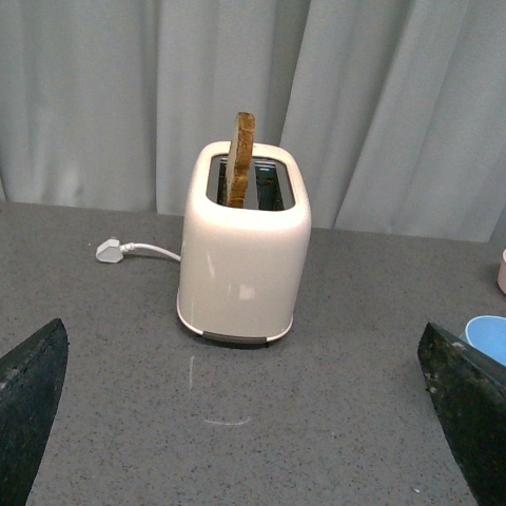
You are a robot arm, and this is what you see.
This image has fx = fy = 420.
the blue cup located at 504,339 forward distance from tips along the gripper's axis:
9 in
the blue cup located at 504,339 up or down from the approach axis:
down
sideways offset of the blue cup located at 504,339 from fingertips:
11 in to the right
